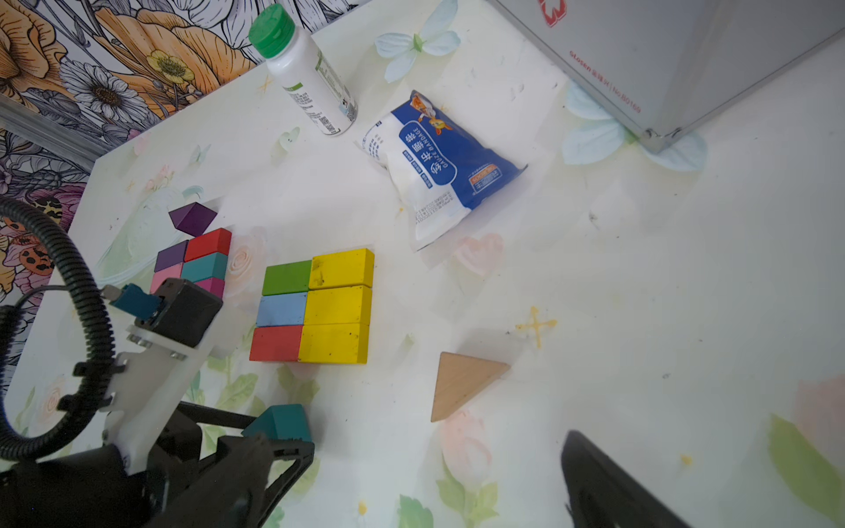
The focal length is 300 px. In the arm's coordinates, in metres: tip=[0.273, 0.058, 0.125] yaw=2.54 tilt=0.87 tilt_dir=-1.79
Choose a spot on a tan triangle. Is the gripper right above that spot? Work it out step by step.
Tan triangle: at (464, 375)
Spot straight below the gripper: (488, 413)
Error right in the image ≈ -0.008 m
Error up in the image ≈ 0.022 m
Image right, in the arm's axes = (cos(yaw), sin(yaw)) = (cos(2.54), sin(2.54)) = (-0.824, 0.566)
Image up, in the arm's axes = (-sin(yaw), cos(yaw)) = (-0.566, -0.824)
Move = error right × image right + error up × image up = -0.008 × (-0.824, 0.566) + 0.022 × (-0.566, -0.824) = (-0.006, -0.023) m
Target = tip + move = (0.273, 0.058) + (-0.006, -0.023) = (0.267, 0.035) m
Distance to move = √((-0.006)² + (-0.023)²) = 0.024 m
Lined up (within 0.02 m)? 0.024 ≥ 0.02, so no
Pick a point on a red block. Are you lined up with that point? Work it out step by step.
Red block: at (274, 342)
Spot straight below the gripper: (488, 413)
Error right in the image ≈ -0.190 m
Error up in the image ≈ 0.049 m
Image right, in the arm's axes = (cos(yaw), sin(yaw)) = (cos(2.54), sin(2.54)) = (-0.824, 0.566)
Image up, in the arm's axes = (-sin(yaw), cos(yaw)) = (-0.566, -0.824)
Move = error right × image right + error up × image up = -0.190 × (-0.824, 0.566) + 0.049 × (-0.566, -0.824) = (0.129, -0.148) m
Target = tip + move = (0.273, 0.058) + (0.129, -0.148) = (0.402, -0.090) m
Distance to move = √(0.129² + (-0.148)²) = 0.196 m
Lined up (within 0.02 m)? 0.196 ≥ 0.02, so no
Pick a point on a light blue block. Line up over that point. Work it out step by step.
Light blue block: at (280, 309)
Spot straight below the gripper: (488, 413)
Error right in the image ≈ -0.188 m
Error up in the image ≈ 0.078 m
Image right, in the arm's axes = (cos(yaw), sin(yaw)) = (cos(2.54), sin(2.54)) = (-0.824, 0.566)
Image up, in the arm's axes = (-sin(yaw), cos(yaw)) = (-0.566, -0.824)
Move = error right × image right + error up × image up = -0.188 × (-0.824, 0.566) + 0.078 × (-0.566, -0.824) = (0.111, -0.171) m
Target = tip + move = (0.273, 0.058) + (0.111, -0.171) = (0.384, -0.113) m
Distance to move = √(0.111² + (-0.171)²) = 0.204 m
Lined up before moving (within 0.02 m)? 0.204 ≥ 0.02, so no
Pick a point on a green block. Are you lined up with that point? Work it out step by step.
Green block: at (286, 277)
Spot straight below the gripper: (488, 413)
Error right in the image ≈ -0.186 m
Error up in the image ≈ 0.107 m
Image right, in the arm's axes = (cos(yaw), sin(yaw)) = (cos(2.54), sin(2.54)) = (-0.824, 0.566)
Image up, in the arm's axes = (-sin(yaw), cos(yaw)) = (-0.566, -0.824)
Move = error right × image right + error up × image up = -0.186 × (-0.824, 0.566) + 0.107 × (-0.566, -0.824) = (0.093, -0.193) m
Target = tip + move = (0.273, 0.058) + (0.093, -0.193) = (0.366, -0.135) m
Distance to move = √(0.093² + (-0.193)²) = 0.214 m
Lined up (within 0.02 m)? 0.214 ≥ 0.02, so no
